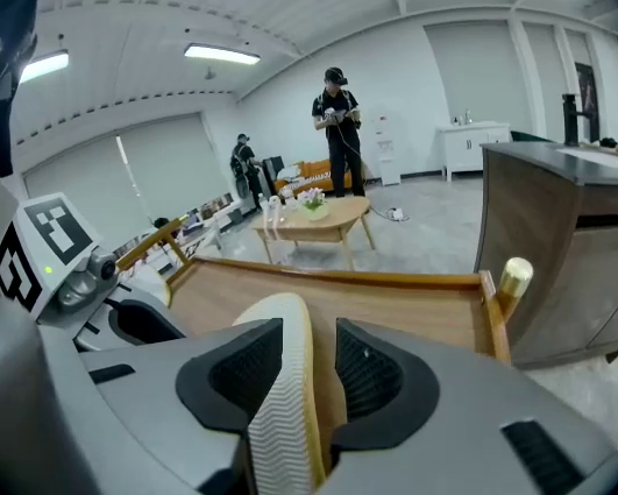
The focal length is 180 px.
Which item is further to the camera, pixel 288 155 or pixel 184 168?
pixel 288 155

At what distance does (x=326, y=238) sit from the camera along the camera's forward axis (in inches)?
40.65

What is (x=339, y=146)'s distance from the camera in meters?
1.676

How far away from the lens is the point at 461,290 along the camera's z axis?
0.477 ft

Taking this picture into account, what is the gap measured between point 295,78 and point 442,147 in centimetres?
285.1

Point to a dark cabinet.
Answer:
[575,241]

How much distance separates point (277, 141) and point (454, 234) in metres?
3.679

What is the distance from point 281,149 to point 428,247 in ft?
11.602

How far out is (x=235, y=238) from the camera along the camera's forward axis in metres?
2.824

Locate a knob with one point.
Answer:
(516, 275)

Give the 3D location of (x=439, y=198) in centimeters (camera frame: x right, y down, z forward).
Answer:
(152.7, -55.2, 174.4)

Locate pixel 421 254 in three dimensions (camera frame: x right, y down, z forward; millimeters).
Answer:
(803, 58, 1138)

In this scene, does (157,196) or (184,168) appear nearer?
(157,196)

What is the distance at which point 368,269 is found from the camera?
3.952 ft

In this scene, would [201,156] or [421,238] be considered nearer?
[421,238]

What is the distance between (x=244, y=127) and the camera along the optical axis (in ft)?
11.370

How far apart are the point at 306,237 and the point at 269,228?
30.5 cm

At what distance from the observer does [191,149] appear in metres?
2.795

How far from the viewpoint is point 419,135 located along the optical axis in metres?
2.199
